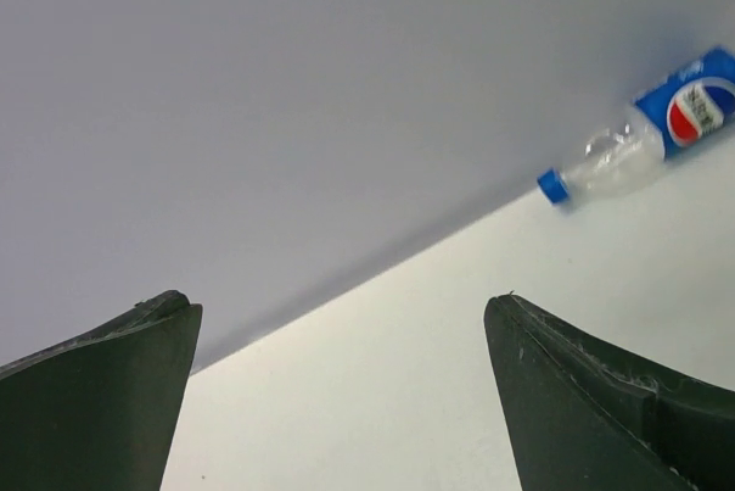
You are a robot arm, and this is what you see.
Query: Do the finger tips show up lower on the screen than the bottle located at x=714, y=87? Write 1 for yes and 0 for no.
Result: 1
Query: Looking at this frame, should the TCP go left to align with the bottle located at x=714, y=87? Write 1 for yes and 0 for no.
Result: 0
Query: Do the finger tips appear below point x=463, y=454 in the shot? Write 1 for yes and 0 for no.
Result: 0
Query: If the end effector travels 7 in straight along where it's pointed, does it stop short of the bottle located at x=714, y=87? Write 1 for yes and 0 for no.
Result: 1
